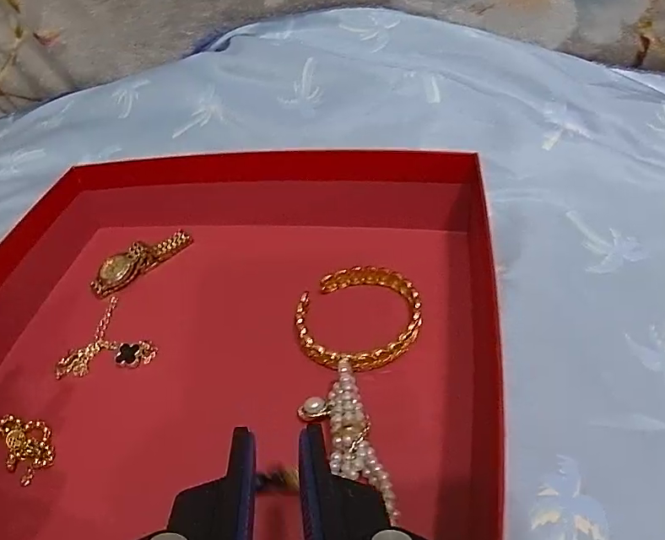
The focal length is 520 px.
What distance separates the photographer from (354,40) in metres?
0.377

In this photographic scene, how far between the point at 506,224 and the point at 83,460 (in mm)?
244

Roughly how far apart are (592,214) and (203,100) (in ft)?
0.975

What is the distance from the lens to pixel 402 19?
0.378m

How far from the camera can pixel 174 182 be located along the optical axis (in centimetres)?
29.3

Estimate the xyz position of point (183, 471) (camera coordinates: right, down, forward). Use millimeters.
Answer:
(-57, 78, 185)

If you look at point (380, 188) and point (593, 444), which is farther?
point (380, 188)

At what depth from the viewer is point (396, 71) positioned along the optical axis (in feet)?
1.153

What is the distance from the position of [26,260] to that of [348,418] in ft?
0.665

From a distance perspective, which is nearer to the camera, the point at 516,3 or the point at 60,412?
the point at 60,412

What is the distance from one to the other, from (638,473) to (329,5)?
39.5cm

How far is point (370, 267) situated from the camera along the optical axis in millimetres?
257

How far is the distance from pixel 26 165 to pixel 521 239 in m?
0.385

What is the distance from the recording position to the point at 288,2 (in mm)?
403

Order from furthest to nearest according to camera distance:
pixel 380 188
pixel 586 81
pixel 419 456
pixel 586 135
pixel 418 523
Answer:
pixel 586 81
pixel 586 135
pixel 380 188
pixel 419 456
pixel 418 523

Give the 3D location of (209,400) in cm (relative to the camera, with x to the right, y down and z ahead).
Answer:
(-5.1, 5.5, 21.1)

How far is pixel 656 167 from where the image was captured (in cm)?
28.1

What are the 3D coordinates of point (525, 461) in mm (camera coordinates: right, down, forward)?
(74, 70, 178)

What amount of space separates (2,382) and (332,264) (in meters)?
0.185

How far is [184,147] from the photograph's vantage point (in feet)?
1.209

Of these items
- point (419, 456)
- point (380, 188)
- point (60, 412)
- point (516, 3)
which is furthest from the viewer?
point (516, 3)

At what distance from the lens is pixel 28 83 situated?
0.493 m
